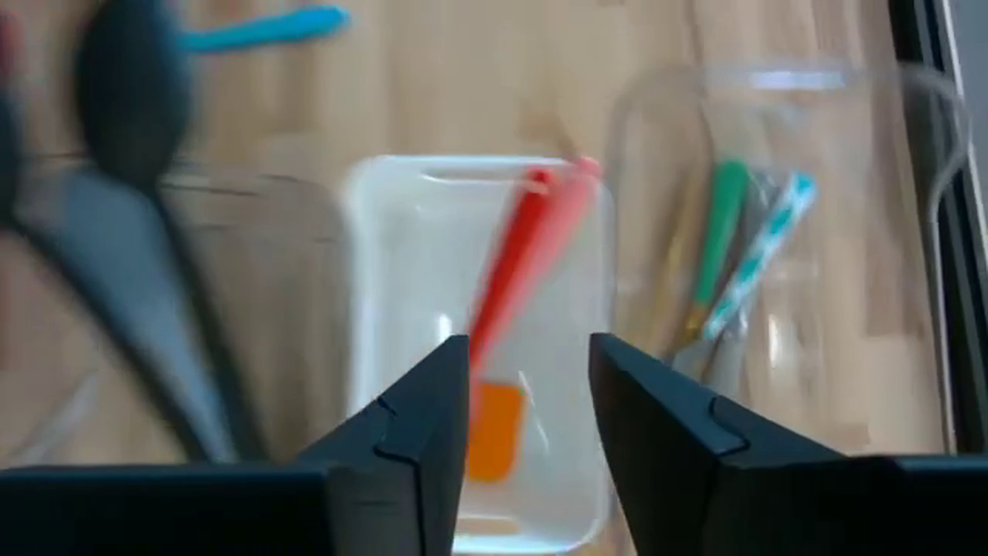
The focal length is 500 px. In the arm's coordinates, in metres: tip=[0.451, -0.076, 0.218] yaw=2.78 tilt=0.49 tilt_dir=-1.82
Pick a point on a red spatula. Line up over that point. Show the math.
Red spatula: at (517, 264)
Spot straight below the gripper: (528, 345)
Gap right in the image ≈ -0.006 m
Gap up in the image ≈ 0.044 m
Image right, in the arm's axes = (cos(yaw), sin(yaw)) = (cos(2.78), sin(2.78)) = (-0.935, 0.354)
Image up, in the arm's axes = (-sin(yaw), cos(yaw)) = (-0.354, -0.935)
Move = gap right * image right + gap up * image up = -0.006 * (-0.935, 0.354) + 0.044 * (-0.354, -0.935) = (-0.010, -0.043) m
New position = tip + move = (0.451, -0.076) + (-0.010, -0.043) = (0.441, -0.119) m
Length of the move = sqrt((-0.010)^2 + (-0.043)^2) = 0.044 m
Lined up before moving (within 0.02 m)? 0.044 >= 0.02, so no
